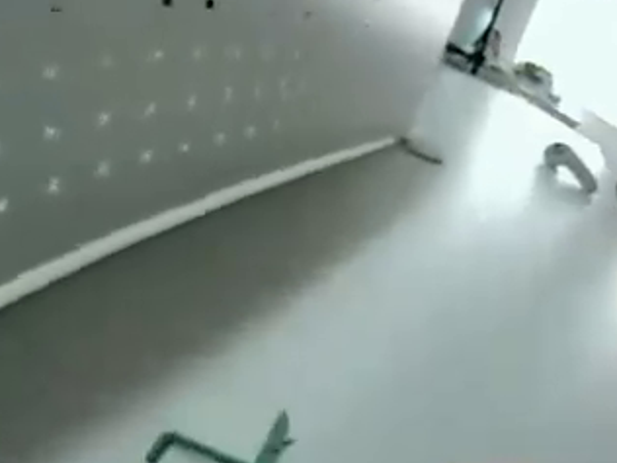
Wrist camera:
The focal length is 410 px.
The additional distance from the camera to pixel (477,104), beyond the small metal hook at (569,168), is 30.1 centimeters.
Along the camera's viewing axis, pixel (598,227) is 49.8 centimeters out.
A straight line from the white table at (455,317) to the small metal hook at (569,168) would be 62.5 centimeters long.
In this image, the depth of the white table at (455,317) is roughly 23.4 centimeters.
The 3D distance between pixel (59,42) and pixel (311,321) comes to 16.9 centimeters.
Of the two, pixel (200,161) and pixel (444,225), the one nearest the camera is pixel (200,161).
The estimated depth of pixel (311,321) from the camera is 20.1 centimeters.
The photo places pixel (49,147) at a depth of 14.6 centimeters.
